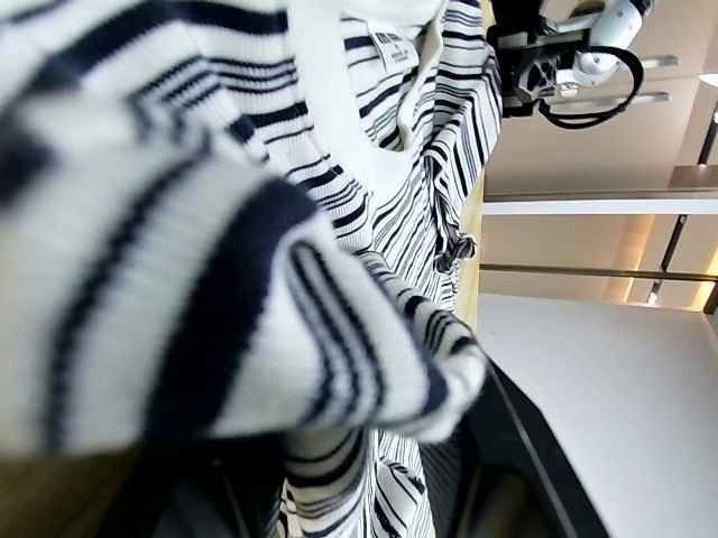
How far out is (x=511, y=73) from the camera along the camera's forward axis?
1.001 ft

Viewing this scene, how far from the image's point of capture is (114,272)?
1.97 inches

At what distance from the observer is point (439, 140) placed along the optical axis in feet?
0.666

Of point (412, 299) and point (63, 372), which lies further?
point (412, 299)

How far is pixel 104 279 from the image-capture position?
0.161 ft

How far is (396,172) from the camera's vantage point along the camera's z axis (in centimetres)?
14.3

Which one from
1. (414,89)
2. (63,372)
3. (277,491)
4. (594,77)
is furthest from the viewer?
(594,77)

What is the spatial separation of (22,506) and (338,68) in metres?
0.108

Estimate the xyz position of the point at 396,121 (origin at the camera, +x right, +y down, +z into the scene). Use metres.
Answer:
(0.017, -0.074, 0.150)

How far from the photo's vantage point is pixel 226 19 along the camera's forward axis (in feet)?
0.209

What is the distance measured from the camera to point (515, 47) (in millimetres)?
300

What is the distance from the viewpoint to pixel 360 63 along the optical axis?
11.3 centimetres

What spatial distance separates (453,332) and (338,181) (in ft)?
0.175

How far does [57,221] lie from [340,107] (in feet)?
0.227

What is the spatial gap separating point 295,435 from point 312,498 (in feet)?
0.058

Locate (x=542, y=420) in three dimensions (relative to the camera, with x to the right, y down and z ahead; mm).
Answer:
(34, 24, 62)

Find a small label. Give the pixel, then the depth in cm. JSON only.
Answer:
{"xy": [394, 44], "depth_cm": 13.4}

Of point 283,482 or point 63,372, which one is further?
point 283,482
